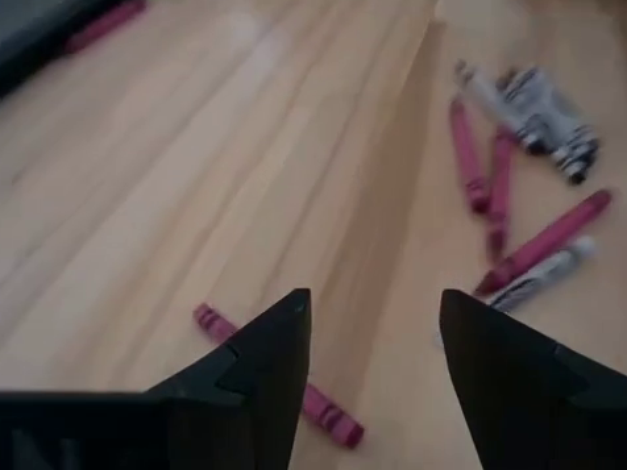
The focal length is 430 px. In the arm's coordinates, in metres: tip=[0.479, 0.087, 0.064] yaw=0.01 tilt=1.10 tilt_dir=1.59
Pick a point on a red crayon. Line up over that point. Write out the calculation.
Red crayon: at (322, 410)
Where the gripper would land: (374, 402)
Error right in the image ≈ -0.018 m
Error up in the image ≈ -0.003 m
Image right, in the arm's axes = (cos(yaw), sin(yaw)) = (cos(0.01), sin(0.01)) = (1.000, 0.010)
Image up, in the arm's axes = (-sin(yaw), cos(yaw)) = (-0.010, 1.000)
Move = error right × image right + error up × image up = -0.018 × (1.000, 0.010) + (-0.003) × (-0.010, 1.000) = (-0.018, -0.003) m
Target = tip + move = (0.479, 0.087) + (-0.018, -0.003) = (0.461, 0.084) m
Length of the move = √((-0.018)² + (-0.003)²) = 0.018 m
Lined up already (within 0.02 m)? 0.018 < 0.02, so yes
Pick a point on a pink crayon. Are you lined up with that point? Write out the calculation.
Pink crayon: at (503, 140)
Where the gripper would land: (374, 402)
Error right in the image ≈ 0.078 m
Error up in the image ≈ 0.137 m
Image right, in the arm's axes = (cos(yaw), sin(yaw)) = (cos(0.01), sin(0.01)) = (1.000, 0.010)
Image up, in the arm's axes = (-sin(yaw), cos(yaw)) = (-0.010, 1.000)
Move = error right × image right + error up × image up = 0.078 × (1.000, 0.010) + 0.137 × (-0.010, 1.000) = (0.077, 0.138) m
Target = tip + move = (0.479, 0.087) + (0.077, 0.138) = (0.556, 0.225) m
Length of the move = √(0.077² + 0.138²) = 0.158 m
Lined up (within 0.02 m)? 0.158 ≥ 0.02, so no
